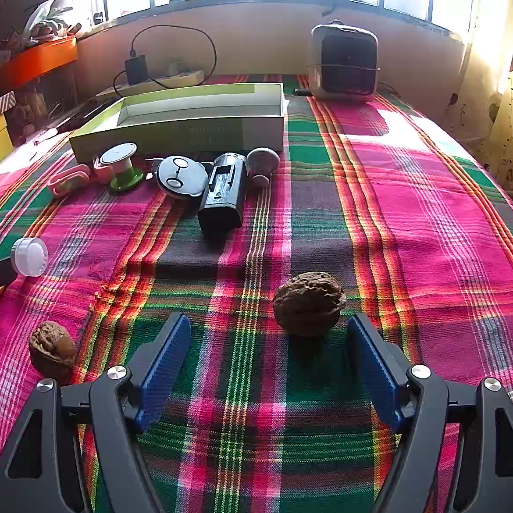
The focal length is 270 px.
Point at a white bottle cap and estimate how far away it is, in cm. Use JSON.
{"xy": [37, 253], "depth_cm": 14.0}
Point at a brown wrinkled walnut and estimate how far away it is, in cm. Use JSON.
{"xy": [308, 304], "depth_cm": 10.7}
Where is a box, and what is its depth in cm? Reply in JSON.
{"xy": [220, 118], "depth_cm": 22.3}
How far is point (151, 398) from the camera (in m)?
0.068
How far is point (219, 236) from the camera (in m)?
0.168
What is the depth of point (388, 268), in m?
0.147
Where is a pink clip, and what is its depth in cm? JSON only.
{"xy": [74, 177], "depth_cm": 20.3}
